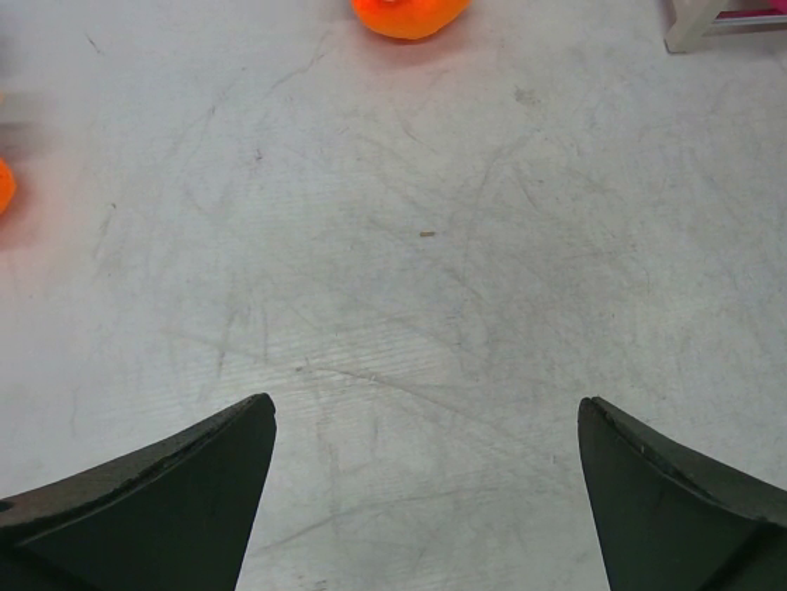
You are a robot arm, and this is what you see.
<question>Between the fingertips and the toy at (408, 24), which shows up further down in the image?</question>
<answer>The fingertips</answer>
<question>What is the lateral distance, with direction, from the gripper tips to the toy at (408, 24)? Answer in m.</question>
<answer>Left 0.025 metres</answer>
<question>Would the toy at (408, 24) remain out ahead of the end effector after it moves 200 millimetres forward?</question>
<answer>Yes</answer>
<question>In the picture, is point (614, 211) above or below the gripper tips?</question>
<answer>Above</answer>
